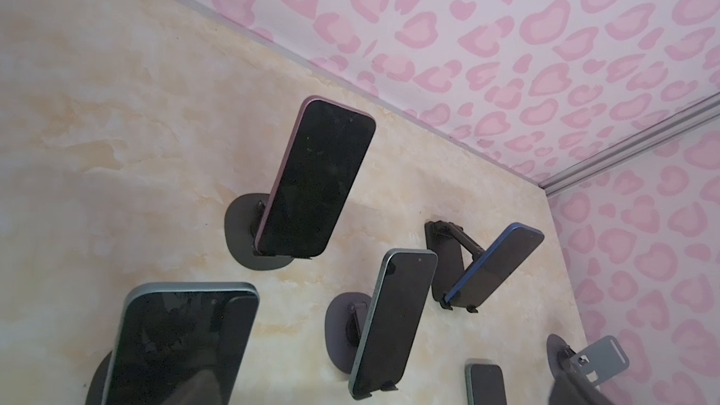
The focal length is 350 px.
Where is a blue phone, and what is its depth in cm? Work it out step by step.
Location: (518, 242)
Opposite edges: (455, 305), (531, 227)
Apparent size = sqrt((531 - 455)**2 + (305 - 227)**2) = 109 px
True size ~ 14.5 cm
Depth = focal length * true size / apparent size = 350 * 14.5 / 109 = 46.6 cm
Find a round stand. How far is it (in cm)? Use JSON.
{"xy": [340, 323], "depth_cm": 39.6}
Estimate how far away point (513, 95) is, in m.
0.649
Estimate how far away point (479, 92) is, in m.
0.638
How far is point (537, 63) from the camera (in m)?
0.591
